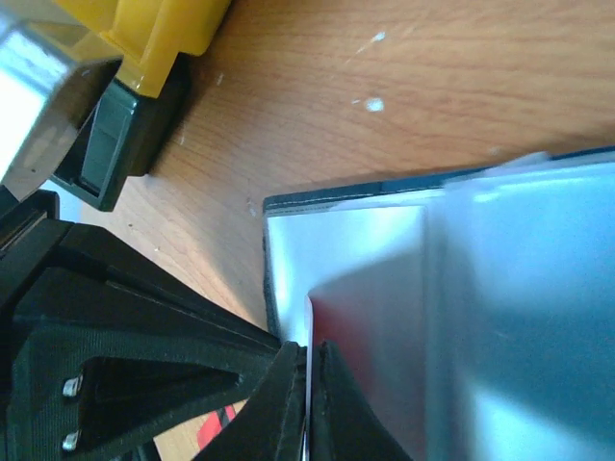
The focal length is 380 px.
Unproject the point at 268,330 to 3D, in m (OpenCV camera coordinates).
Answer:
(-0.015, 0.039, 0.148)

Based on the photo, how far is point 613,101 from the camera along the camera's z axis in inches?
2.48

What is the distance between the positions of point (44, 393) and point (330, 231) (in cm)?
8.4

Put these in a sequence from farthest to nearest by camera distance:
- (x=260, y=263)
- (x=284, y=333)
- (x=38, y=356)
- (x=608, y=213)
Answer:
(x=260, y=263) > (x=284, y=333) > (x=38, y=356) > (x=608, y=213)

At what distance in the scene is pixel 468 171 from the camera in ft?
0.273

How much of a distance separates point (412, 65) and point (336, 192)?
41 mm

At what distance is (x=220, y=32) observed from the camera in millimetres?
178

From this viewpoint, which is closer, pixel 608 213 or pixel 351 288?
pixel 608 213

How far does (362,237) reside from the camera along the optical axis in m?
0.103

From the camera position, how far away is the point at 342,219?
10.9 cm

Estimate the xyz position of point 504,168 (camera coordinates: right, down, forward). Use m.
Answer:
(0.040, -0.013, 0.076)

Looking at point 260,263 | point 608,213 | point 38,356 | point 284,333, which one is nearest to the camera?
point 608,213

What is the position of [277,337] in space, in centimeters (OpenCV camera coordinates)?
(-1.1, 3.9, 13.6)

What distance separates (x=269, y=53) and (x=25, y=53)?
0.099m

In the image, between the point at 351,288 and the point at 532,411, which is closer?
the point at 532,411

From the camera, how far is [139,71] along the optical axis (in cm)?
15.8

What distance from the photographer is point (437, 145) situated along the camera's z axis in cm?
8.9

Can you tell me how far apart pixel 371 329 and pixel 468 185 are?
0.149 ft

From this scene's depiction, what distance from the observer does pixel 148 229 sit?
0.278 m

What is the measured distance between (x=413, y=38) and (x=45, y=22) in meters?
0.080

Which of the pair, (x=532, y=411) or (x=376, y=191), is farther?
(x=376, y=191)

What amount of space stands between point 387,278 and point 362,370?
0.028m

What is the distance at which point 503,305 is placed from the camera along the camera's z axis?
0.073m
